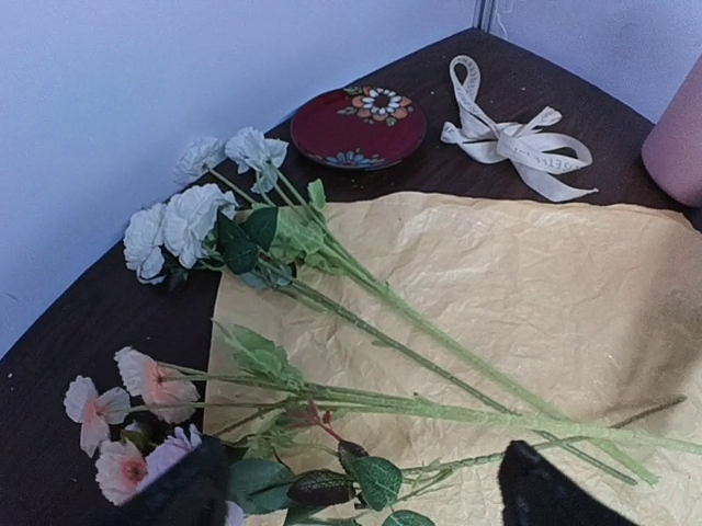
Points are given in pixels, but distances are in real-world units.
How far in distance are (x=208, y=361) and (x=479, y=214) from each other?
27.7 centimetres

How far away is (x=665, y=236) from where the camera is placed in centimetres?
31.5

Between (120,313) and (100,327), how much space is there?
0.03 meters

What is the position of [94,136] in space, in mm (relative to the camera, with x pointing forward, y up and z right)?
(274, 132, -255)

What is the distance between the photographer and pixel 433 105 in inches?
17.31

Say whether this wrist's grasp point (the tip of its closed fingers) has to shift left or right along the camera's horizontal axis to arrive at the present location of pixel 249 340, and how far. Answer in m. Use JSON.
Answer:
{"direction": "left", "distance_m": 0.084}

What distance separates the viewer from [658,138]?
34.1 cm

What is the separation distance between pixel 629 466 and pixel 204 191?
1.411 feet

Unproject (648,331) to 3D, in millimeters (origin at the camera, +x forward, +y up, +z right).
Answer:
(271, -54, 270)

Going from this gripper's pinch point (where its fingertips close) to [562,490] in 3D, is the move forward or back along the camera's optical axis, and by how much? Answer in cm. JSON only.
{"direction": "back", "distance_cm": 3.0}

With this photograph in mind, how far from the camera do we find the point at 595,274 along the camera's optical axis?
306 mm

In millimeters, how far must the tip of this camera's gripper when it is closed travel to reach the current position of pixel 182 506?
50

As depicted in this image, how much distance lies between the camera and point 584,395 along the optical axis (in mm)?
254

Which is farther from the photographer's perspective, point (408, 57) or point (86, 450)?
point (408, 57)

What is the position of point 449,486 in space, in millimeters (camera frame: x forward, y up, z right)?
(229, -152, 63)

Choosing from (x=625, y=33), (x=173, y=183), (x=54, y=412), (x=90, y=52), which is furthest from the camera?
(x=625, y=33)

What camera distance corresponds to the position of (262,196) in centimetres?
36.5

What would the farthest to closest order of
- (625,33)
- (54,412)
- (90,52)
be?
1. (625,33)
2. (54,412)
3. (90,52)

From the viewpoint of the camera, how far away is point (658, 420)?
0.23 m

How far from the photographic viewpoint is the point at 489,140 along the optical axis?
15.44 inches

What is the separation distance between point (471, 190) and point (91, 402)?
1.327 feet

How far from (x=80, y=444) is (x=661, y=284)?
57.6 cm

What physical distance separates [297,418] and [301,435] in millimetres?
13

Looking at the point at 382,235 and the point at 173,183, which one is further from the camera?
the point at 173,183

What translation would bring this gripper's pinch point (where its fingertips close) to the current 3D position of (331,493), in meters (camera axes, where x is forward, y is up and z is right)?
(0.073, -0.059, -0.016)

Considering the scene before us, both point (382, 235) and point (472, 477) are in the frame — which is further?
point (382, 235)

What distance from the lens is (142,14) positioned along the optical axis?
0.767ft
